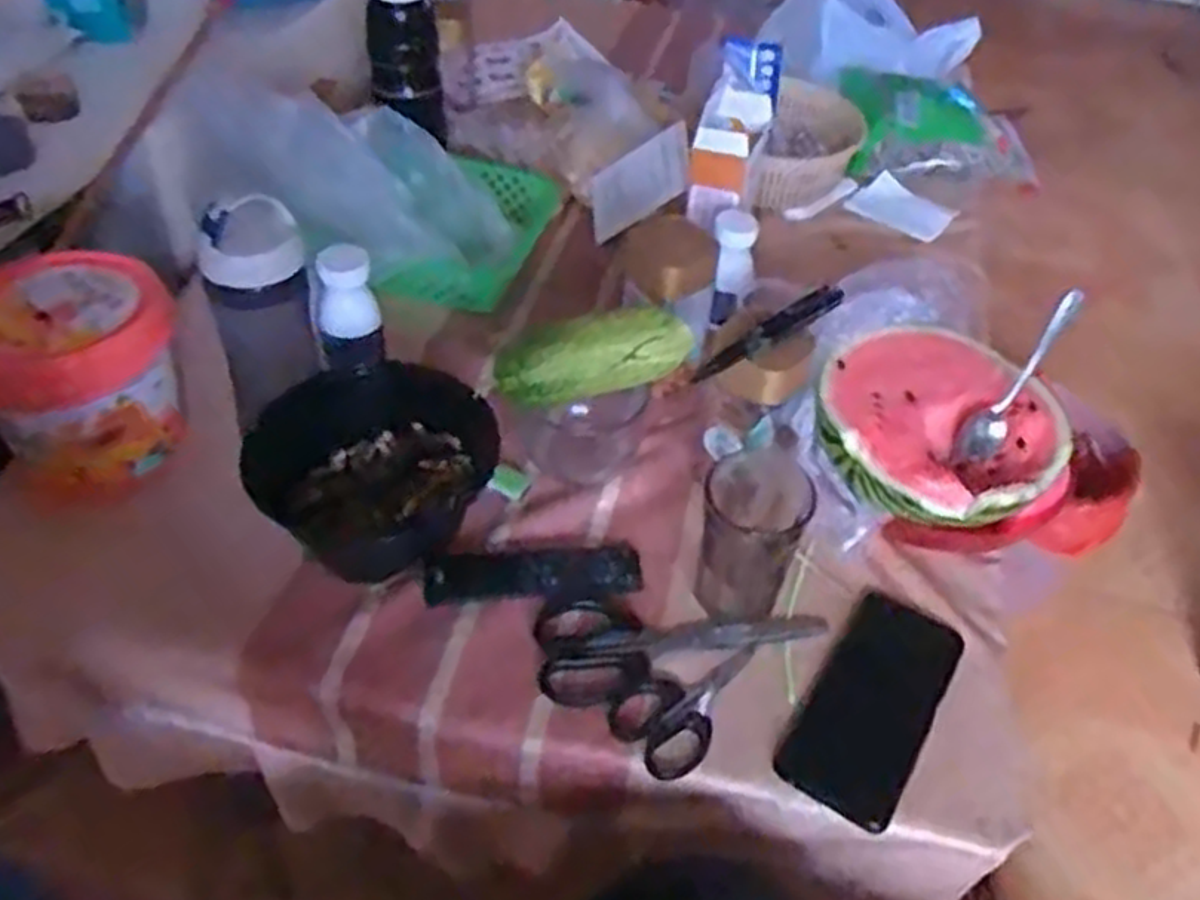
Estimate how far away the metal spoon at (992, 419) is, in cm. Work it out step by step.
Edge pixels: (1074, 288), (964, 465)
Physical size parallel to the image plane ≈ 15.5 cm
Size in the image = √((1074 − 964)² + (465 − 288)²) = 208 px
Focal length ≈ 990 px
Depth = focal length × physical size / size in the image = 990 × 15.5 / 208 = 73.8 cm
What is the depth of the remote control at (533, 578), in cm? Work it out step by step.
Edge pixels: (422, 580), (642, 567)
Physical size parallel to the image plane ≈ 15.6 cm
Size in the image = √((642 − 422)² + (580 − 567)²) = 220 px
Depth = focal length × physical size / size in the image = 990 × 15.6 / 220 = 70.2 cm
